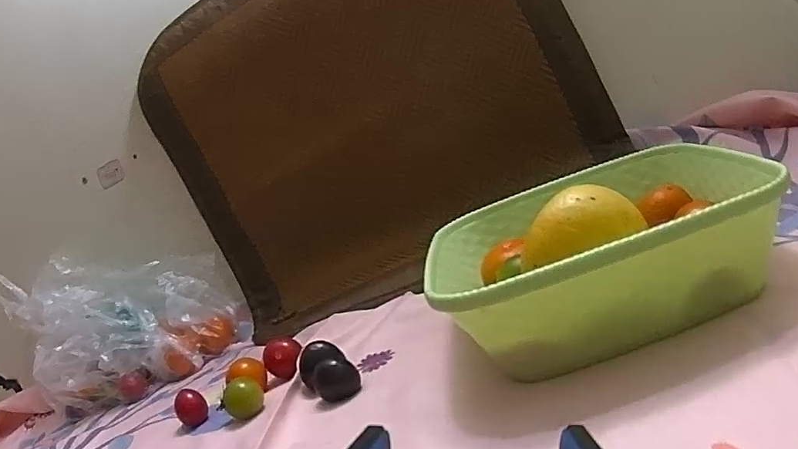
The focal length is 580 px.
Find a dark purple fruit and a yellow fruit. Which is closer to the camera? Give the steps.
Dark purple fruit: at (337, 380), depth: about 31.5 cm
Yellow fruit: at (585, 217), depth: about 24.7 cm
Comparison: 24.7 < 31.5
Answer: yellow fruit
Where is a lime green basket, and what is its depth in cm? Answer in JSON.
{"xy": [551, 321], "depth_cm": 23.4}
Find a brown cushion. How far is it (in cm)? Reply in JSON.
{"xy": [392, 74], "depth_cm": 47.2}
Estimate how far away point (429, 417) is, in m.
0.263
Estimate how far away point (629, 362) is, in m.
0.242
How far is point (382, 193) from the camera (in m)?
0.511
